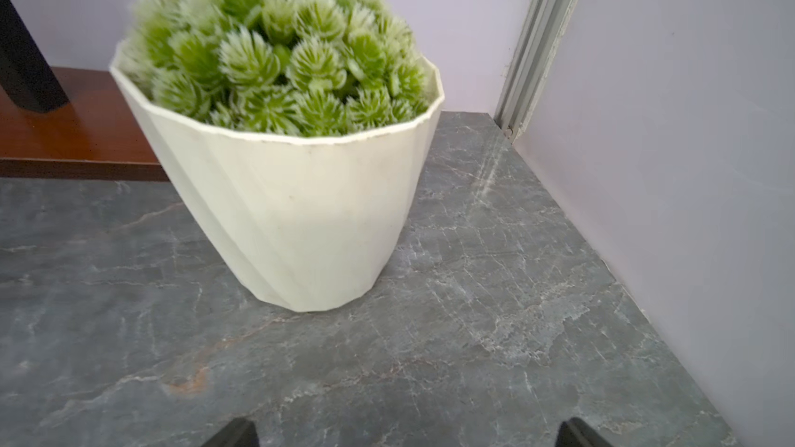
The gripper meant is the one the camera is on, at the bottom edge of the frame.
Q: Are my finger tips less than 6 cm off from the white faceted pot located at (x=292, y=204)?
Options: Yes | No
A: No
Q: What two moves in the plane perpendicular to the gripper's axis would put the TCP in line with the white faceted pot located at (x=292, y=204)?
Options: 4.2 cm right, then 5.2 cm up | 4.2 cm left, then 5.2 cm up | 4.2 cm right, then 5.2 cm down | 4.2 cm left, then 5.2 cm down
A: 4.2 cm left, then 5.2 cm up
